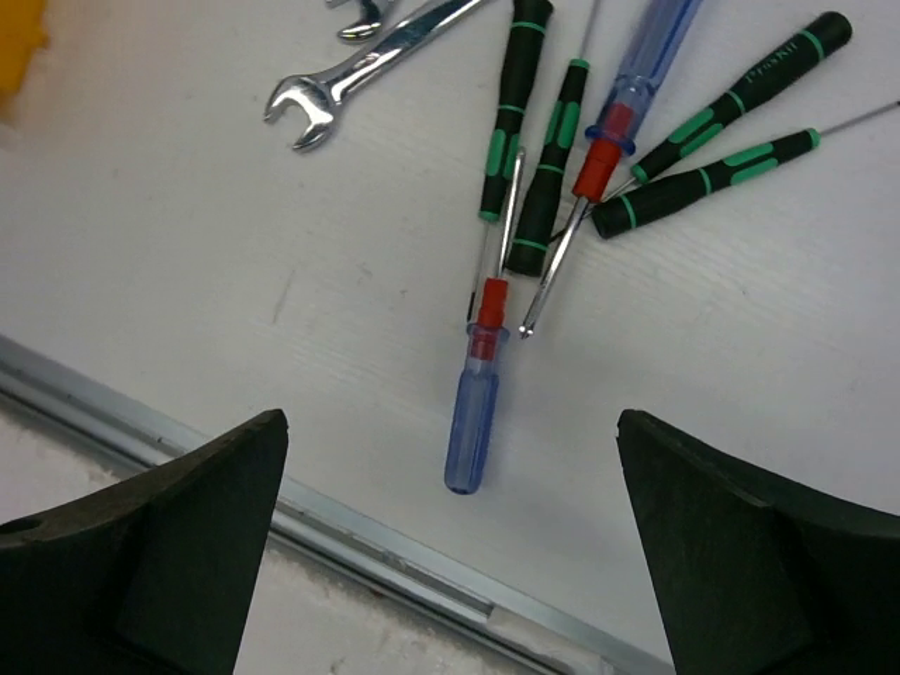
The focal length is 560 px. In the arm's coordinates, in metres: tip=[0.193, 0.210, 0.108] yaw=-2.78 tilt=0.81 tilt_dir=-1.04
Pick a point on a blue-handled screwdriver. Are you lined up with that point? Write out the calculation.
Blue-handled screwdriver: pixel (480, 380)
Where the gripper would land if it went straight down: (491, 382)
Offset right in the image ≈ -0.005 m
Offset up in the image ≈ 0.001 m
Image right, in the arm's axes = (cos(yaw), sin(yaw)) = (cos(-2.78), sin(-2.78)) = (-0.935, -0.354)
Image up, in the arm's axes = (-sin(yaw), cos(yaw)) = (0.354, -0.935)
Move = offset right × image right + offset up × image up = -0.005 × (-0.935, -0.354) + 0.001 × (0.354, -0.935) = (0.005, 0.001) m
Target = tip + move = (0.193, 0.210) + (0.005, 0.001) = (0.198, 0.211) m
Distance to move = √(0.005² + 0.001²) = 0.005 m
Lined up (within 0.02 m)? 0.005 < 0.02, so yes
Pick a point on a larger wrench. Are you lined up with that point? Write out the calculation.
Larger wrench: pixel (319, 92)
Where the gripper would land if it went straight down: (491, 382)
Offset right in the image ≈ -0.084 m
Offset up in the image ≈ 0.140 m
Image right, in the arm's axes = (cos(yaw), sin(yaw)) = (cos(-2.78), sin(-2.78)) = (-0.935, -0.354)
Image up, in the arm's axes = (-sin(yaw), cos(yaw)) = (0.354, -0.935)
Move = offset right × image right + offset up × image up = -0.084 × (-0.935, -0.354) + 0.140 × (0.354, -0.935) = (0.128, -0.101) m
Target = tip + move = (0.193, 0.210) + (0.128, -0.101) = (0.321, 0.109) m
Distance to move = √(0.128² + (-0.101)²) = 0.163 m
Lined up (within 0.02 m)? 0.163 ≥ 0.02, so no
